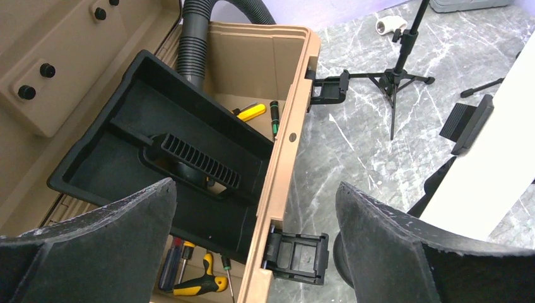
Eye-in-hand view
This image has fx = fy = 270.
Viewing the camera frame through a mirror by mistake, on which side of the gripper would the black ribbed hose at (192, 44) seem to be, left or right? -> right
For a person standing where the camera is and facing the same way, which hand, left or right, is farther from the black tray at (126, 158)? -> right
